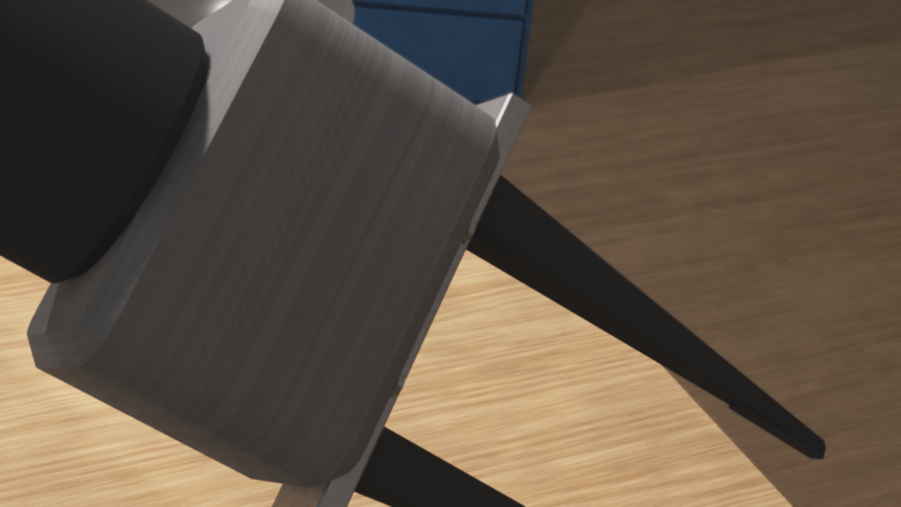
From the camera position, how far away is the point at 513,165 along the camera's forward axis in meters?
2.65

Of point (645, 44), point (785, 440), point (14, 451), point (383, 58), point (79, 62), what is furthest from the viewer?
point (645, 44)

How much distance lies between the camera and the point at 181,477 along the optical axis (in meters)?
0.57

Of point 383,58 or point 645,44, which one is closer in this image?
point 383,58

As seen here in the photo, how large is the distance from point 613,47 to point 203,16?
7.468 feet

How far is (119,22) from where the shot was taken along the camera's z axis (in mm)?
285

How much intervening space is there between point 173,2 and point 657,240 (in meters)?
1.69

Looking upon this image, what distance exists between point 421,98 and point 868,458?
187.0 centimetres

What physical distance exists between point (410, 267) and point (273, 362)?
0.03 meters

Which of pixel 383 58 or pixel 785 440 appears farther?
pixel 785 440

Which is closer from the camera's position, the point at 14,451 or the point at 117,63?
the point at 117,63

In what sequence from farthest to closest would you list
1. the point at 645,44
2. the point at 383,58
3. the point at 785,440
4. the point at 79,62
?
the point at 645,44 > the point at 785,440 > the point at 383,58 > the point at 79,62

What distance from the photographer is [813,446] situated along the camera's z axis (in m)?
0.38

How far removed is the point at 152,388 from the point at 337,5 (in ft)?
1.89

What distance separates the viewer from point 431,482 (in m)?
0.32

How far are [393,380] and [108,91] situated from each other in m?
0.08

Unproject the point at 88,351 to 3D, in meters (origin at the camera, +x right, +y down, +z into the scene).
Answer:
(-0.064, 0.017, 0.280)

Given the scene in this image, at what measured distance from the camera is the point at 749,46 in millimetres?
3156

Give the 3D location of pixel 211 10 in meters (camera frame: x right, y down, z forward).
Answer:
(-0.131, -0.133, 0.874)

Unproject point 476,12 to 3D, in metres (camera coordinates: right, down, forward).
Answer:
(0.045, -0.413, 2.732)

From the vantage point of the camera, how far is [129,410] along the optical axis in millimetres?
311

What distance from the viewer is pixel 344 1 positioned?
0.83 metres

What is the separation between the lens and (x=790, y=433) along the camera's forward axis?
0.37m
